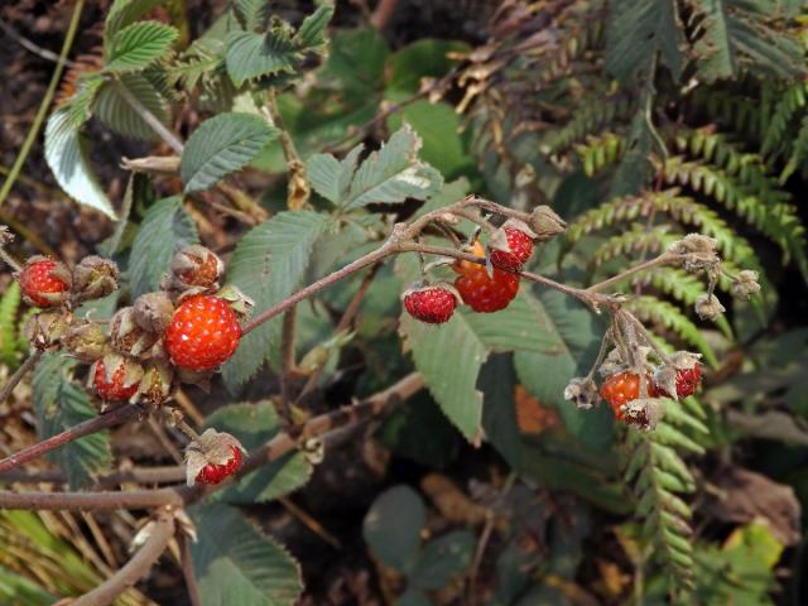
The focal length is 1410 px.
The green leaf @ x=269, y=280 vs the ripe red raspberry @ x=202, y=333: is the first one farther from the camera? Write 1 for yes and 0 for no.
=> 1
Quick sanity check: the veined green leaf @ x=73, y=163 more than 22 cm out from the camera? Write 1 for yes and 0 for no.
=> 1
What is the distance between the cluster of red berries @ x=143, y=332 and the ripe red raspberry @ x=202, y=333, measured point to point (cm)? Leave out the unit.
=> 1.2
Kindly provide the distance between the spot at x=605, y=107 and the veined green leaf @ x=73, y=163. (in cm) Leave out the unit.
=> 11.8
Could you figure out which of the spot at x=166, y=386 and the spot at x=605, y=107 is farther away?
=> spot at x=605, y=107
please estimate depth for the spot at x=43, y=403
(in cm) Leave out the unit.
=> 27.3
Estimate depth: the cluster of red berries @ x=143, y=332. (in cm) Leave out the unit.
=> 22.0
Judging from the image, how far is the green leaf @ x=269, y=280 from the spot at x=369, y=190 (cm)? Leave out the unit.
=> 2.6
